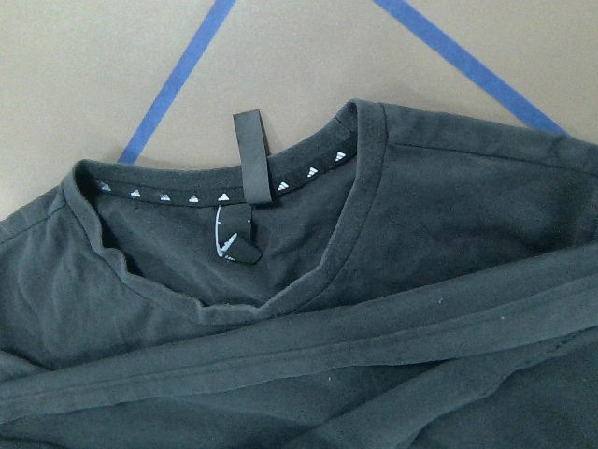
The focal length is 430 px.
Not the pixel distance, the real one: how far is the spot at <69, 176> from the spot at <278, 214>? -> 0.131 metres
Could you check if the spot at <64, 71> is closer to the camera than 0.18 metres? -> No
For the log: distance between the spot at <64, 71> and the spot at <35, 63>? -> 0.020 metres or so.
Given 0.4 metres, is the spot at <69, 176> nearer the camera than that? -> Yes
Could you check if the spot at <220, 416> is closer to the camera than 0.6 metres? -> Yes
